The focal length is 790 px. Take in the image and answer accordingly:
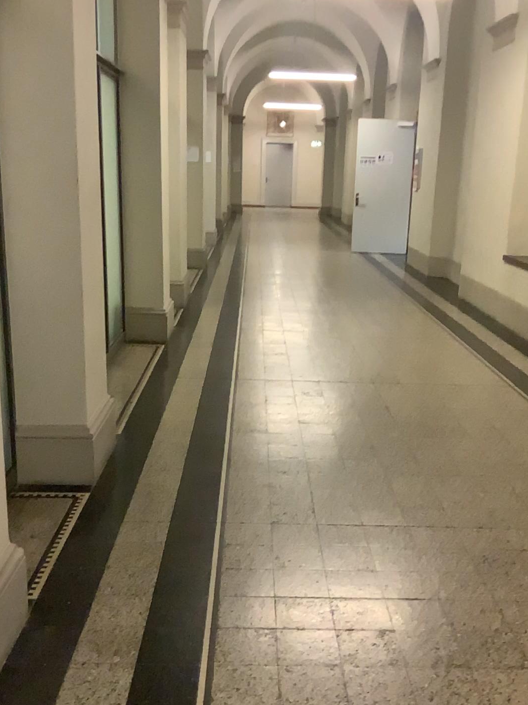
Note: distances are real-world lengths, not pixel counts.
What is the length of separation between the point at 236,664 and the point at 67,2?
269cm

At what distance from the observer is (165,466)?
398 centimetres

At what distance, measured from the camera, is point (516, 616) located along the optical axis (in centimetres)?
275

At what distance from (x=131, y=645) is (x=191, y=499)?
1.13 metres

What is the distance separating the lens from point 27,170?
3.53 meters

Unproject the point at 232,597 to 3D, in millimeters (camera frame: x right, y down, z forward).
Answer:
(-114, 877, 2818)

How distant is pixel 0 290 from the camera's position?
3636 millimetres

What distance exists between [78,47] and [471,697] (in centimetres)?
291

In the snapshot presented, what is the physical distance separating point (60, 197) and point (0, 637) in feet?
6.39

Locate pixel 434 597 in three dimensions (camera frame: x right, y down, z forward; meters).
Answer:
(0.62, 0.89, 2.86)

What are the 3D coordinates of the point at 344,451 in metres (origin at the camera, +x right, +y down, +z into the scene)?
(0.43, 0.53, 4.25)

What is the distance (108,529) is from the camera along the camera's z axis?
3.33 meters

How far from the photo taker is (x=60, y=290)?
11.9 ft

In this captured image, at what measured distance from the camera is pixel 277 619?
8.81 feet

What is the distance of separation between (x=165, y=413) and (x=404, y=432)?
1.41 metres

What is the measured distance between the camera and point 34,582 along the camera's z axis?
2845 mm

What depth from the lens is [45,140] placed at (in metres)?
3.50
